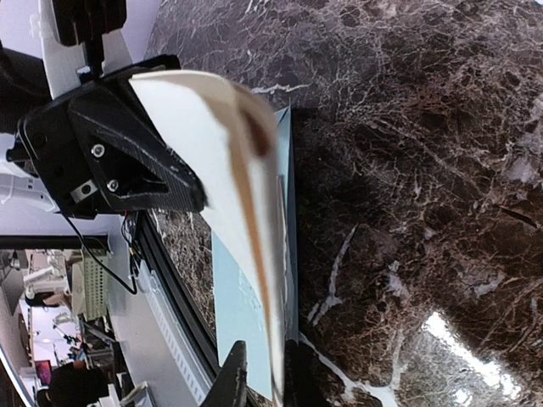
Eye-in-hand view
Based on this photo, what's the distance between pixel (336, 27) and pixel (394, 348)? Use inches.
7.5 inches.

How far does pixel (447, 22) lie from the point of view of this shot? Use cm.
10.5 centimetres.

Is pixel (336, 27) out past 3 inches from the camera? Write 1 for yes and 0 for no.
1

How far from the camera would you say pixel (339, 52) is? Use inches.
6.3 inches.

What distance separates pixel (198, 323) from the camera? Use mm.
296 millimetres.

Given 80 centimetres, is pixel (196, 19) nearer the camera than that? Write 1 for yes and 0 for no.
1

